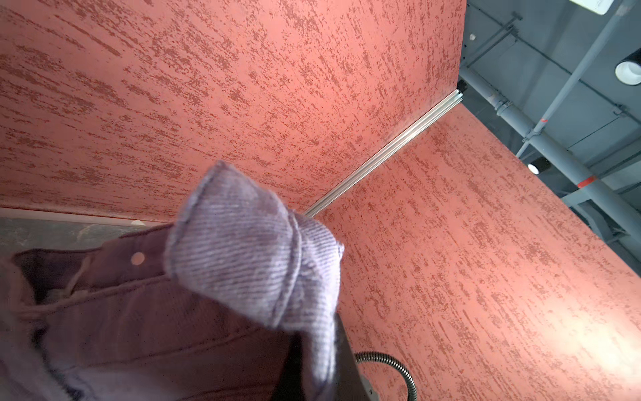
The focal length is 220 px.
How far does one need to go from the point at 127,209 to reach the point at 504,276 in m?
1.093

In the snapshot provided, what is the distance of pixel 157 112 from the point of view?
1.360 ft

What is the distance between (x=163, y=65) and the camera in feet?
1.185

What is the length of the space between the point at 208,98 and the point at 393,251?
76.6 centimetres

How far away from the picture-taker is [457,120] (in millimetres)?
840

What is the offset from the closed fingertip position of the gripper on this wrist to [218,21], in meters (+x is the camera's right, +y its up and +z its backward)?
(-0.154, 0.306, -0.251)

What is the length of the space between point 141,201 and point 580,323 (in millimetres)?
1200

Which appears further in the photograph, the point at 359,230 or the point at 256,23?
the point at 359,230

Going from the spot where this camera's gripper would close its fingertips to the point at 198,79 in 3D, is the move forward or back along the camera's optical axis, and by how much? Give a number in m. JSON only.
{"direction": "forward", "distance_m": 0.305}

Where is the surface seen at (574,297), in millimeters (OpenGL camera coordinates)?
(708, -254, -620)

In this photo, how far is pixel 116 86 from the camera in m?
0.356

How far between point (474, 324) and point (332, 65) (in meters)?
0.830

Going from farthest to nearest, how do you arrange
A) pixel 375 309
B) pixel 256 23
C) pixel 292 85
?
pixel 375 309 > pixel 292 85 > pixel 256 23

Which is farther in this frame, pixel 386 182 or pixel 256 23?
pixel 386 182

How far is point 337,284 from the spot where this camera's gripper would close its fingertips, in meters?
0.023

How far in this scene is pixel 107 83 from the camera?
13.69 inches

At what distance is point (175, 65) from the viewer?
368 mm

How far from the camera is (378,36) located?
489mm

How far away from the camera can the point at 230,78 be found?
421 mm

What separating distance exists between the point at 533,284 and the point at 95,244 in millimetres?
1154

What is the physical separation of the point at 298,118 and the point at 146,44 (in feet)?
1.049

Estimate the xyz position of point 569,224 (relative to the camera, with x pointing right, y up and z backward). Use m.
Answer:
(0.725, -0.068, -0.647)

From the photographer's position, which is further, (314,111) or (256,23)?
(314,111)

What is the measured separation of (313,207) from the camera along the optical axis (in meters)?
1.068

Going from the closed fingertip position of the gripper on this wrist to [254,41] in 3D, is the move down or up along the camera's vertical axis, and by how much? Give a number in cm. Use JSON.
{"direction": "up", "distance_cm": 30.5}

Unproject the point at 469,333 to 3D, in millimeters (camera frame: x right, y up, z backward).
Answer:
(484, -403, -717)

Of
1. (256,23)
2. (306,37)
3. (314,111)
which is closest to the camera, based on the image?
(256,23)
